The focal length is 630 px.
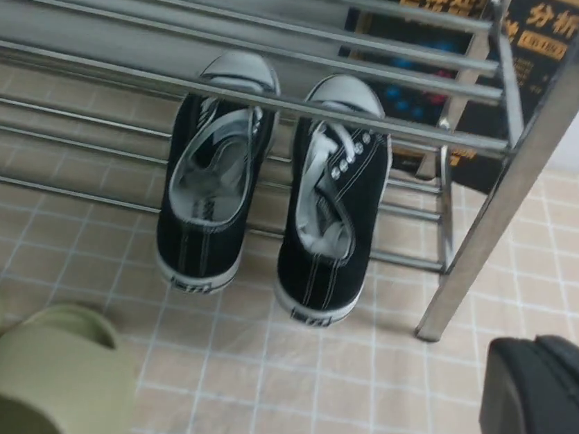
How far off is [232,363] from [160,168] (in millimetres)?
234

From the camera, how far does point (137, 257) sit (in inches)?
22.33

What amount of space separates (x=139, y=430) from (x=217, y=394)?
0.210 ft

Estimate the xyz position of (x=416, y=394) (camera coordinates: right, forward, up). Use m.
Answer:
(0.102, 0.507, -0.143)

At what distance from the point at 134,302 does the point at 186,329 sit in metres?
0.053

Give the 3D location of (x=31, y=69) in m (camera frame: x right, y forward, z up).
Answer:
(-0.299, 0.724, 0.171)

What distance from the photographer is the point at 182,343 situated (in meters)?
0.513

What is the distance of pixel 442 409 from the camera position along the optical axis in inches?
19.74

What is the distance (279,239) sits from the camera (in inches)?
23.58

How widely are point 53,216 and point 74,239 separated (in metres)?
0.036

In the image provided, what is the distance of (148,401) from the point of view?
0.476 meters

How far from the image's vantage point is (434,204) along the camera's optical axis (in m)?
0.657

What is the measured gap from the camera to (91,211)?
59.6cm

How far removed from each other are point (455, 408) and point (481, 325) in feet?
0.292

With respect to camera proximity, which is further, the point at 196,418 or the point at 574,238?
the point at 574,238

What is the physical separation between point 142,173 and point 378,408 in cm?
32.7

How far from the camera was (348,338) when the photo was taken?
21.07 inches

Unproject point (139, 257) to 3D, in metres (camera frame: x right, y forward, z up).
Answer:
(-0.137, 0.568, -0.037)

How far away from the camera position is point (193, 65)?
75.4cm
